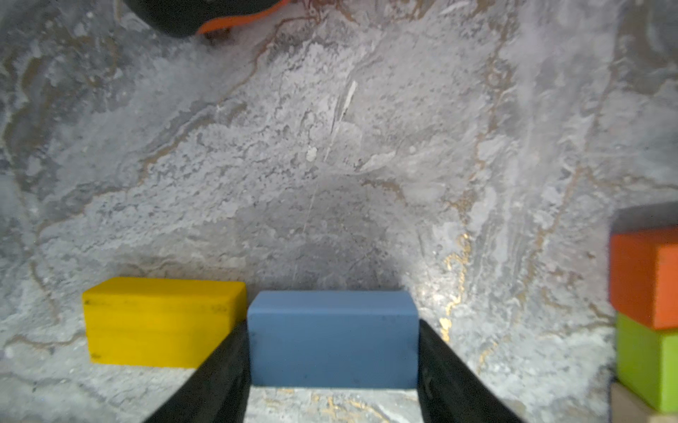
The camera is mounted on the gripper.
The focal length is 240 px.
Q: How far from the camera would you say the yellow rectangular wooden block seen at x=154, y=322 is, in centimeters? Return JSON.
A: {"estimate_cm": 9.1}
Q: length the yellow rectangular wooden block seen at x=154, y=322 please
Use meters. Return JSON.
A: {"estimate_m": 0.059}
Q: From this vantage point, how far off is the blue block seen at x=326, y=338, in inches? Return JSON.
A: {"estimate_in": 3.2}
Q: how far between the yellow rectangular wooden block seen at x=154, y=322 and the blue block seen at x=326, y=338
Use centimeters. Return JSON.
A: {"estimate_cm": 6.7}
